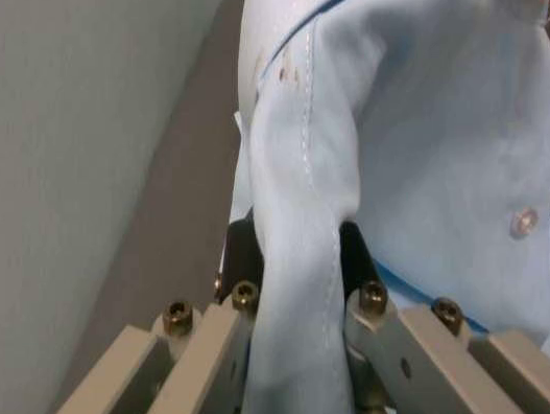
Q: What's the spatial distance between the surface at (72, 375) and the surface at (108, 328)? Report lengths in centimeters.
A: My estimate is 7.1 centimeters.
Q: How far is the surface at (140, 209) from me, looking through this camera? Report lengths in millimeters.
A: Around 585 millimeters.
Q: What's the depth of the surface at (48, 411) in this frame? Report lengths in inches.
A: 18.1 inches, roughly.
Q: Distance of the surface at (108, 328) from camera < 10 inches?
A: no
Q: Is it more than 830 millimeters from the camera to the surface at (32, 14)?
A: no
